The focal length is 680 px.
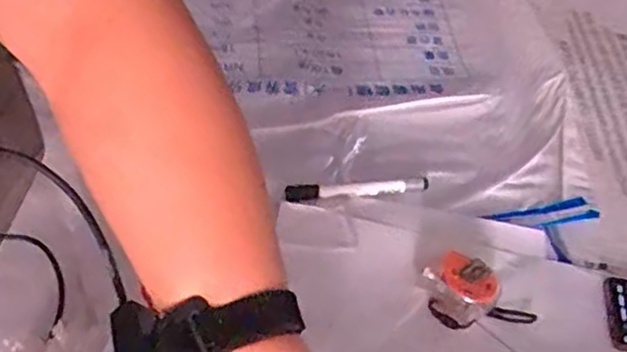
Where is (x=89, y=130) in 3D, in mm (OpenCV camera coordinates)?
(-106, -22, 319)

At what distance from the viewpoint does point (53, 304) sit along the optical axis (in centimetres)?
56.2

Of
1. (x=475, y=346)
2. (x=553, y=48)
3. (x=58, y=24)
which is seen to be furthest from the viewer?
(x=553, y=48)

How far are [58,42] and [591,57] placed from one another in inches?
31.38

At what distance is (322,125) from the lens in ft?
2.484

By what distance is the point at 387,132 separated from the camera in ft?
2.530

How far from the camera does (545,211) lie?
704 millimetres

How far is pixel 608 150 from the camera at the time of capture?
0.786m

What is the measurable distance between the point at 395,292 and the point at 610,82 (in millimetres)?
439

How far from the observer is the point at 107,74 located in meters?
0.312

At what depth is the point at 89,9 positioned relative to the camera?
30.3cm

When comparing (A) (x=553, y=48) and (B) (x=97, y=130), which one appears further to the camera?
(A) (x=553, y=48)

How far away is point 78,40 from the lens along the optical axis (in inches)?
11.94

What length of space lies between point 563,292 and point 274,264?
16.83 inches

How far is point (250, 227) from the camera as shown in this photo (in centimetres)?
32.1

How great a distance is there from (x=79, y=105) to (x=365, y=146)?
18.09 inches

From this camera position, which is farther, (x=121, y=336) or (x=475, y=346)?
(x=475, y=346)

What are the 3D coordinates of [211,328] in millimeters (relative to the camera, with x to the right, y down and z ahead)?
(-47, 69, 307)

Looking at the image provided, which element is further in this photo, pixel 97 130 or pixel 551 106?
pixel 551 106

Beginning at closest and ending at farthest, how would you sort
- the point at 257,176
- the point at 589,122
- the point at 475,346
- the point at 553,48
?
the point at 257,176 → the point at 475,346 → the point at 589,122 → the point at 553,48

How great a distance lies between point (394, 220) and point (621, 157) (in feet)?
0.947

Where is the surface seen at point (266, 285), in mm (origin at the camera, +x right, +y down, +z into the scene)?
(-22, 51, 316)
